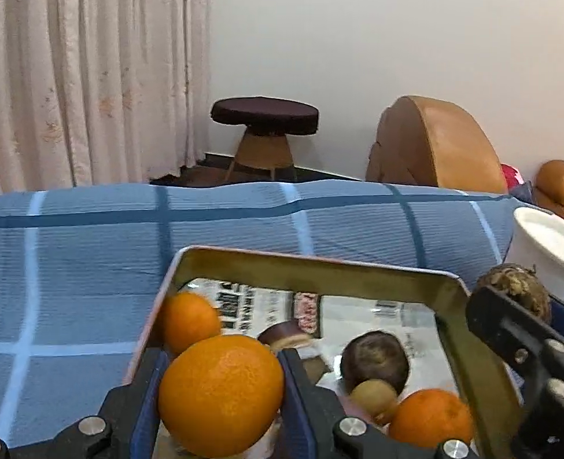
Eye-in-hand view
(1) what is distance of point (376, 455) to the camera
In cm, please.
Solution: The depth is 6.5 centimetres.
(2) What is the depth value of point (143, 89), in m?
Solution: 1.699 metres or so.
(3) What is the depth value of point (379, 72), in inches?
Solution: 84.9 inches, roughly.
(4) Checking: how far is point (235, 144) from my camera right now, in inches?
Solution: 99.4 inches, roughly.
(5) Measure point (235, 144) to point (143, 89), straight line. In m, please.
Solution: 0.925 metres
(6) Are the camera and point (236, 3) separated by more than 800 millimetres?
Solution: yes
